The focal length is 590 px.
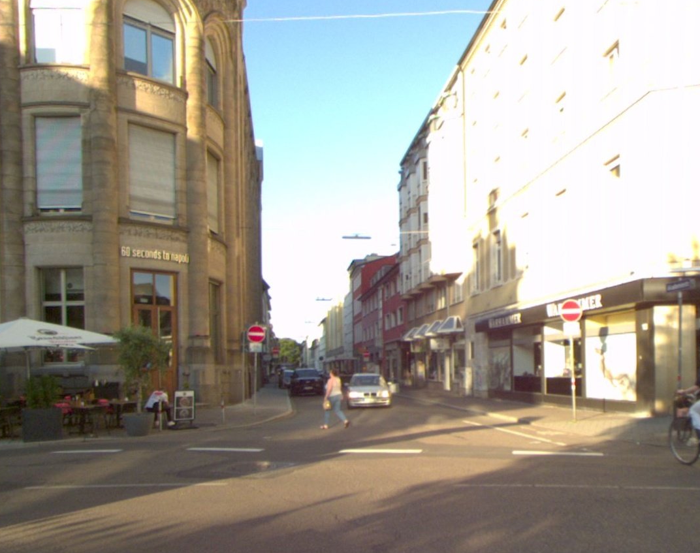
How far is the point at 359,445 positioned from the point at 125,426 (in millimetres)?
9606

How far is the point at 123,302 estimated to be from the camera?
23711 mm

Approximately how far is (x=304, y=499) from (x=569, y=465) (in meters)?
4.25

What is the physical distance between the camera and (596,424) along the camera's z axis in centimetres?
1475

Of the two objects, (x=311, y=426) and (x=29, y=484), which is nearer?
(x=29, y=484)

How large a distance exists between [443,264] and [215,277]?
14540 mm

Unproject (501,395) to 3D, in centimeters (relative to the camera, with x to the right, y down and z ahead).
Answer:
(684, 523, 2516)

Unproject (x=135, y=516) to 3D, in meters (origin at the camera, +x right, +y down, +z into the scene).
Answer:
(-2.38, 2.75, 6.95)

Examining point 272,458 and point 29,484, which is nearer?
point 29,484

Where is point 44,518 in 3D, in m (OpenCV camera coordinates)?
(-3.44, 2.84, 7.24)

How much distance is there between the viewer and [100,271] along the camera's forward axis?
23277 millimetres

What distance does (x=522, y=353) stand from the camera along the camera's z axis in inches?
946

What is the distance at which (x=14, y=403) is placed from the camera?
739 inches

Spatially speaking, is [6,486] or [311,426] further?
[311,426]

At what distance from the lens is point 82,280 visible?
24826 mm

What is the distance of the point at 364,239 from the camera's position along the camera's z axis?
1141 inches

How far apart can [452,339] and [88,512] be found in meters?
29.6

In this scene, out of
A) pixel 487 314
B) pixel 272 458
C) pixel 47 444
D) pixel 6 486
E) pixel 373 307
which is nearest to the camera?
pixel 6 486

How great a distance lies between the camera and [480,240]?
1149 inches

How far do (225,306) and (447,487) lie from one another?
21576 mm

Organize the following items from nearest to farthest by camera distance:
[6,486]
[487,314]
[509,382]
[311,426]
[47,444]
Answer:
[6,486] < [47,444] < [311,426] < [509,382] < [487,314]

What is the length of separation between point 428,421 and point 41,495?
36.9 ft

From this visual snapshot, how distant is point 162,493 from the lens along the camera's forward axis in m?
8.13
